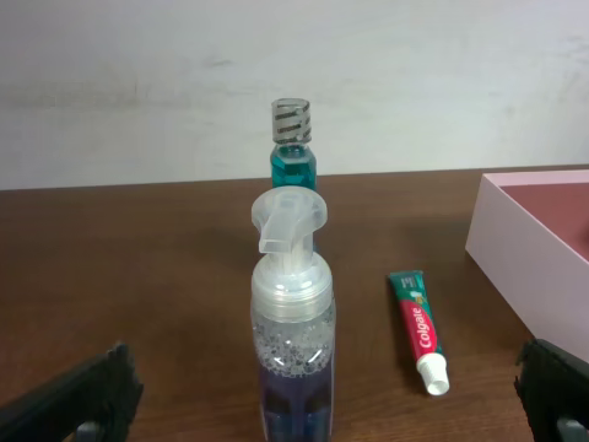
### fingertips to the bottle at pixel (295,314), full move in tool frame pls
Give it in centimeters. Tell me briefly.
You'd move 1.6cm left, 4.3cm down and 7.1cm forward.

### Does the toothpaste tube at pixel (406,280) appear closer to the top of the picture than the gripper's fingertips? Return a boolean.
True.

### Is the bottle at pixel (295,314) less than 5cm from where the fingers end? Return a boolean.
False

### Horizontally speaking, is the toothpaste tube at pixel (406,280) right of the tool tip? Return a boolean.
True

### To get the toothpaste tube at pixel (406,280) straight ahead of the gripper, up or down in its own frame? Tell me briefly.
Move down.

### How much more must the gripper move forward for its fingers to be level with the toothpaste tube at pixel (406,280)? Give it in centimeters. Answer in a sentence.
The gripper's remaining advance to be level with the toothpaste tube at pixel (406,280) is 24.3cm.

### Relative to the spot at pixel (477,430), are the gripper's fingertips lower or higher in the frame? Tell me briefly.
In the frame, the gripper's fingertips appear higher than the spot at pixel (477,430).

